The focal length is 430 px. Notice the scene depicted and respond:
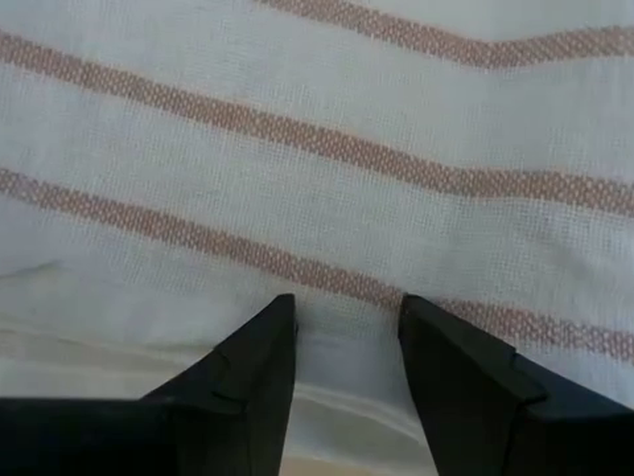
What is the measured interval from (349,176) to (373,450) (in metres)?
0.07

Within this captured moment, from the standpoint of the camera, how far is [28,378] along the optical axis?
0.11 meters

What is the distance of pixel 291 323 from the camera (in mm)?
90

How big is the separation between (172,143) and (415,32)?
0.241 feet

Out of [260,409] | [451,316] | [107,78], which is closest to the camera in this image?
[260,409]

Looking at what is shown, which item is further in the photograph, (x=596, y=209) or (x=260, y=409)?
(x=596, y=209)

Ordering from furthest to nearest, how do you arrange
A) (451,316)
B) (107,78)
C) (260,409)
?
(107,78)
(451,316)
(260,409)

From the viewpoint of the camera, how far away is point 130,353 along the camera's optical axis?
109 mm

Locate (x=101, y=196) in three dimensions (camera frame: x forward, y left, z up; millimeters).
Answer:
(112, 58, 11)

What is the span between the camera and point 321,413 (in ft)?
0.36

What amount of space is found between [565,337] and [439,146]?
0.185ft

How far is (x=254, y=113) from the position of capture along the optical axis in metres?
0.12

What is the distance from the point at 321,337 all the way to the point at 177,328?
0.04 m

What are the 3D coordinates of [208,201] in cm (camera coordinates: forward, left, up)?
(11.4, 2.9, 1.0)

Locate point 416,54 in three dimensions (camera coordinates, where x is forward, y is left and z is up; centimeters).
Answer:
(12.0, -2.7, 5.0)

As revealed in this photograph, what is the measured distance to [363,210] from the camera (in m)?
0.11

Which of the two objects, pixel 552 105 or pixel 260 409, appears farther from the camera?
pixel 552 105

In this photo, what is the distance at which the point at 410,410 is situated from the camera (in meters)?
0.11

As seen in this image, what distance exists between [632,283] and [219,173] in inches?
4.07

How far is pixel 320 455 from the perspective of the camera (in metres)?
0.11

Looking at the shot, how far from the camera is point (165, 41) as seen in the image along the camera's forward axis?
0.380 feet

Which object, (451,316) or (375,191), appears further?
(375,191)

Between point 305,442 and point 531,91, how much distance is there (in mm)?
107
